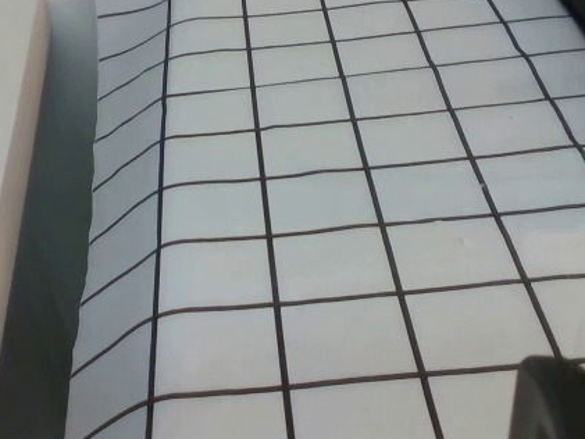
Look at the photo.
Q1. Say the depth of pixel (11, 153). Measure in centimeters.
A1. Estimated at 44.4 centimetres.

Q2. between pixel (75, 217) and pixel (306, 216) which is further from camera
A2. Pixel (75, 217), it's more distant.

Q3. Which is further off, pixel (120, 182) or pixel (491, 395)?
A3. pixel (120, 182)

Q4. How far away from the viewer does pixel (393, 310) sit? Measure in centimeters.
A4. That's 34.7 centimetres.

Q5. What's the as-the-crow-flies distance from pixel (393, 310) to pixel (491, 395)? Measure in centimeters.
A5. It's about 5.2 centimetres.

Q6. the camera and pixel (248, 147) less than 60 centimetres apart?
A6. yes

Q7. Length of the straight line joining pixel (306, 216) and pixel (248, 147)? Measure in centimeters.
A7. It comes to 6.2 centimetres.

